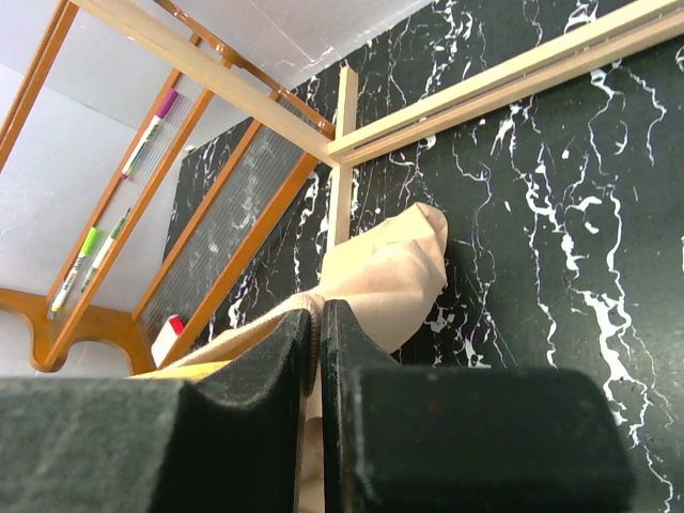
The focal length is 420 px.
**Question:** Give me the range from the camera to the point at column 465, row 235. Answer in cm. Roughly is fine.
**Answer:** It's 38 centimeters away.

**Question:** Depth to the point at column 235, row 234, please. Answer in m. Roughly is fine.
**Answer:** Roughly 0.64 meters from the viewpoint.

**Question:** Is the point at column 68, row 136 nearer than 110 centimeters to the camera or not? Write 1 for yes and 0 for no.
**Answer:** 1

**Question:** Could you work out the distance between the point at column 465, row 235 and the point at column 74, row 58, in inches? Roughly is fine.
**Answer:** Roughly 27 inches in a straight line.

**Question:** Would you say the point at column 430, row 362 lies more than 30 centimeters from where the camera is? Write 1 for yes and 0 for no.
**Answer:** 1

